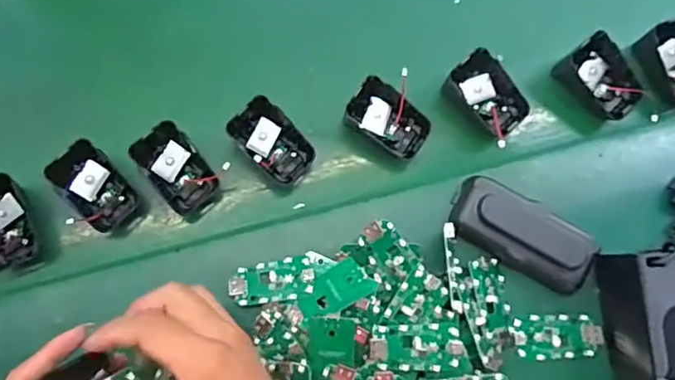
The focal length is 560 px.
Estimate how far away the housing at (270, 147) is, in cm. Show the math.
Opposite edges: (243, 110), (304, 176)
Real size ≈ 7.3 cm
Size in pixels = √((304 - 243)² + (176 - 110)²) = 90 px
Distance from the camera = focal length · real size / size in pixels = 560 · 7.3 / 90 = 45.4 cm
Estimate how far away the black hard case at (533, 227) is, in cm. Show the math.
Opposite edges: (456, 198), (590, 269)
Real size ≈ 11.6 cm
Size in pixels = √((590 - 456)² + (269 - 198)²) = 152 px
Distance from the camera = focal length · real size / size in pixels = 560 · 11.6 / 152 = 42.7 cm
